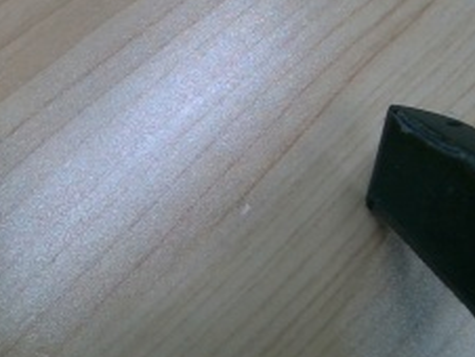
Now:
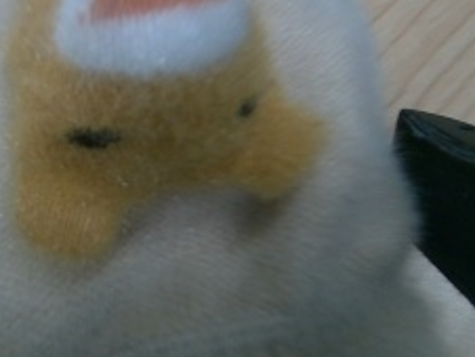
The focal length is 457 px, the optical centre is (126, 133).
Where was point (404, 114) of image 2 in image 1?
on the gripper
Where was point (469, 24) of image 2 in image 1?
out of view
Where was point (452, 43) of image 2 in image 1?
out of view
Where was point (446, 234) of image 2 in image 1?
on the gripper
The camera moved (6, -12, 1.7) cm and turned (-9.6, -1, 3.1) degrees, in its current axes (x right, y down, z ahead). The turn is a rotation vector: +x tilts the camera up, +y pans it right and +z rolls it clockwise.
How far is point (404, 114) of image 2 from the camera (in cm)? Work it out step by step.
Same point in image 1: it moves with the camera, so can't triangulate
Estimated depth ≈ 8.1 cm
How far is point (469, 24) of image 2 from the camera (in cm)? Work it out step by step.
Same point in image 1: out of view, so can't triangulate
Estimated depth ≈ 11.2 cm
